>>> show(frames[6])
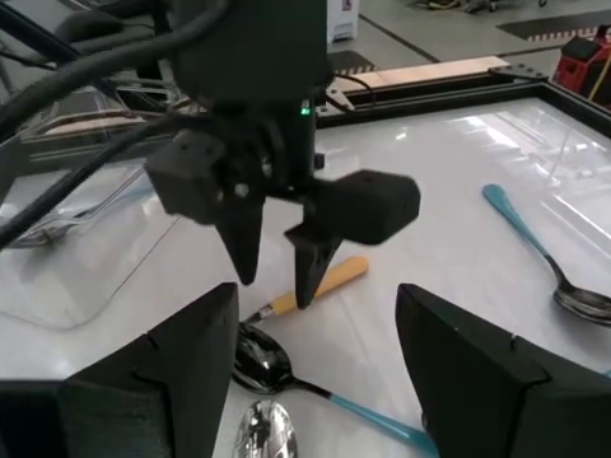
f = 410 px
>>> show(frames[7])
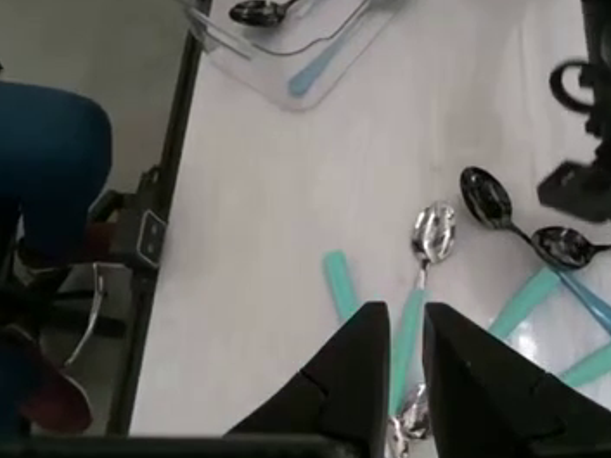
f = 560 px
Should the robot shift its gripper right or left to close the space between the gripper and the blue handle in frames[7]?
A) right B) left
A)
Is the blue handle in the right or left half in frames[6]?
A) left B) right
B)
